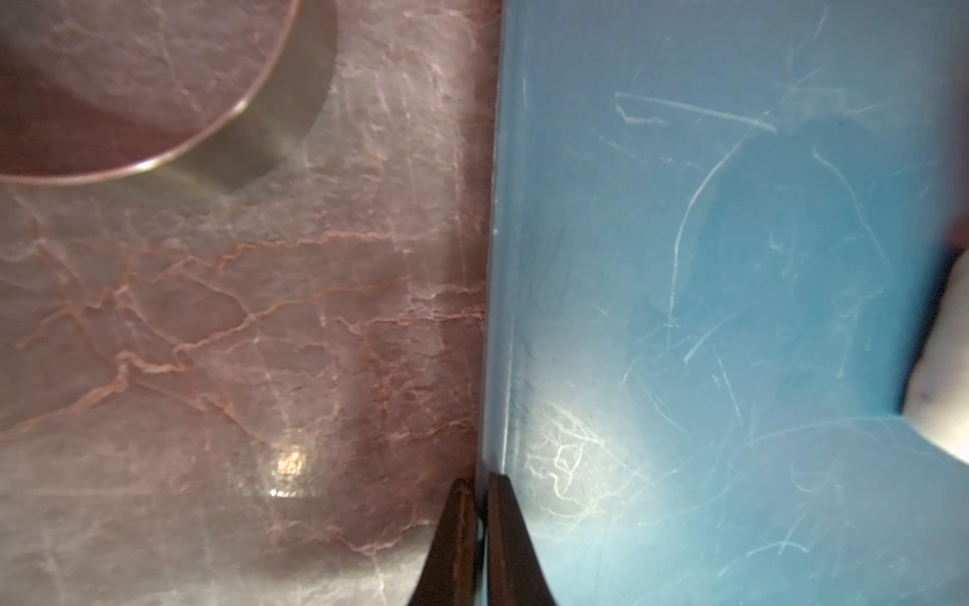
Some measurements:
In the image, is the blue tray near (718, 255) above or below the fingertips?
above
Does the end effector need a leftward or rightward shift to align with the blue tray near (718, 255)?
right
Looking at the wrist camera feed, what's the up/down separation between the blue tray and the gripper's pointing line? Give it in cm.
up: 5.5 cm
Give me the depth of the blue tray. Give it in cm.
9.6 cm
